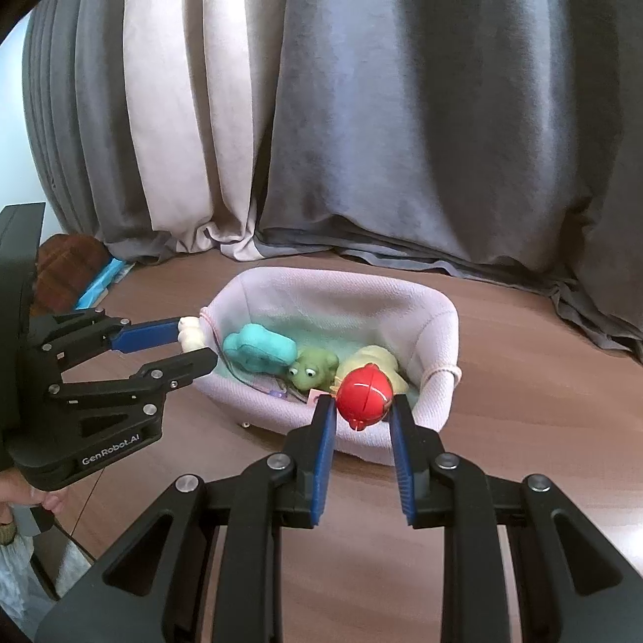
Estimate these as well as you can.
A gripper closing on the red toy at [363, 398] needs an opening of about 22 millimetres.
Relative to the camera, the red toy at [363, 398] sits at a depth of 106 millimetres.
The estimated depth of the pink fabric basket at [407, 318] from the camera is 277 millimetres.
